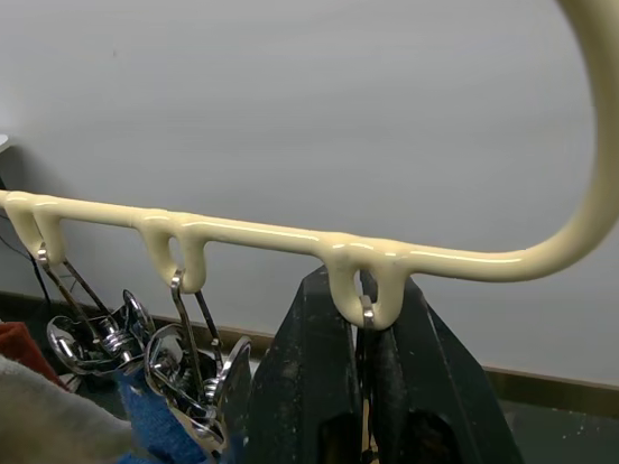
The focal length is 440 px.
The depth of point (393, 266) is 70 mm.
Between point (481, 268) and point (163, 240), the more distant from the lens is point (163, 240).
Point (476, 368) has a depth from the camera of 67 mm.
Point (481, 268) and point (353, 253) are 20 mm apart.
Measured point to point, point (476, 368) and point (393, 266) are 20 mm apart.
